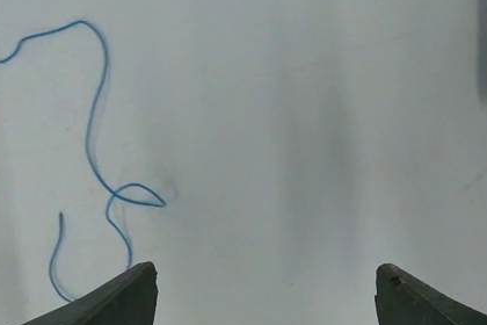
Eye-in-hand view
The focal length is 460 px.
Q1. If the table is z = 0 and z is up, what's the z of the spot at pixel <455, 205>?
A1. ~0 millimeters.

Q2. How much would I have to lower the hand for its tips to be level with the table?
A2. ~157 millimeters.

